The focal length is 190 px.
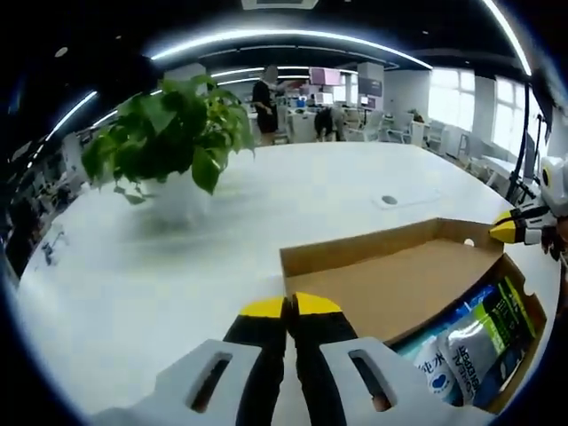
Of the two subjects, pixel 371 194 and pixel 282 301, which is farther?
pixel 371 194

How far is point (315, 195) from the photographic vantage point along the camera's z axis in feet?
1.445

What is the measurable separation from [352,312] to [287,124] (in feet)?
9.779

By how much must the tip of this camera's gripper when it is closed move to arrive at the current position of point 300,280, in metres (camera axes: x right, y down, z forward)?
(0.014, 0.031, 0.087)

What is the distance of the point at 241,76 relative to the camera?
4581 mm

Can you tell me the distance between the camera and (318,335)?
0.065 m

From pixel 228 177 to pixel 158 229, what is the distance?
0.279 meters

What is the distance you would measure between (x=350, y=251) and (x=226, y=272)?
0.180 m

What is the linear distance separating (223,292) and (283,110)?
115.71 inches

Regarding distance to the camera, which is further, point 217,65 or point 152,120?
point 217,65

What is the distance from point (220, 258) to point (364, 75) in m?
6.774

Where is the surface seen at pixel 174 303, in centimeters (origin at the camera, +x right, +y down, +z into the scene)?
(-16.7, 13.2, 20.6)

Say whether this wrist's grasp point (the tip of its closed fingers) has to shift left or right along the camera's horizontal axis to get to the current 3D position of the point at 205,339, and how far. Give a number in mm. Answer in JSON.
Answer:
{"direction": "left", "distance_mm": 100}

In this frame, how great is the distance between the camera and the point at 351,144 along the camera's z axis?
0.872 meters

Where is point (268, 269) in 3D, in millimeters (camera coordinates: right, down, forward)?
(-33, 85, 266)

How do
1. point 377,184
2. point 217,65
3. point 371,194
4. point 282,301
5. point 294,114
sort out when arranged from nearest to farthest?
point 282,301, point 371,194, point 377,184, point 294,114, point 217,65

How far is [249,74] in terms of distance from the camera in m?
4.599

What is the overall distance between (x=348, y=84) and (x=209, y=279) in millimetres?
6687

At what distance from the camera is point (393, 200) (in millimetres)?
412

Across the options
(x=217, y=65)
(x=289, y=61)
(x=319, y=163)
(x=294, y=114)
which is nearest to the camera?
(x=319, y=163)

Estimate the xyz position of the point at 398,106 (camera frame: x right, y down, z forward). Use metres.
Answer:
(3.435, -3.319, 4.554)

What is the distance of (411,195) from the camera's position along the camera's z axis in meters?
0.430

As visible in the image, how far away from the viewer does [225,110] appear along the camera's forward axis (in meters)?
0.321

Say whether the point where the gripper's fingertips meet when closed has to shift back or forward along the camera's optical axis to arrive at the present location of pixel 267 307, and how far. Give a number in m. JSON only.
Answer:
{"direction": "back", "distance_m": 0.032}

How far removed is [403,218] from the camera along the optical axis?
34.9 centimetres

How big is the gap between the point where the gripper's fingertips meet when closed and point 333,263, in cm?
12.1
